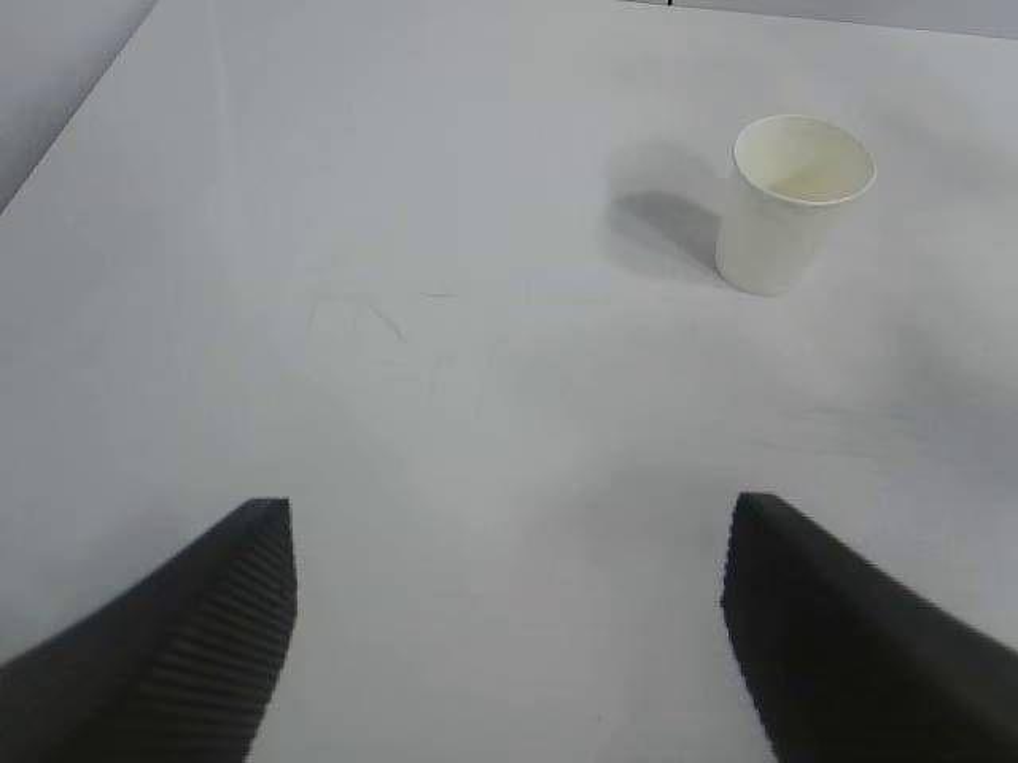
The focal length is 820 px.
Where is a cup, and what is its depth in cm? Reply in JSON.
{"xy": [800, 167], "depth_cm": 46.5}
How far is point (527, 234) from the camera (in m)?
0.502
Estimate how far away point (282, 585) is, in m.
0.116
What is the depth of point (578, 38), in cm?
62.1
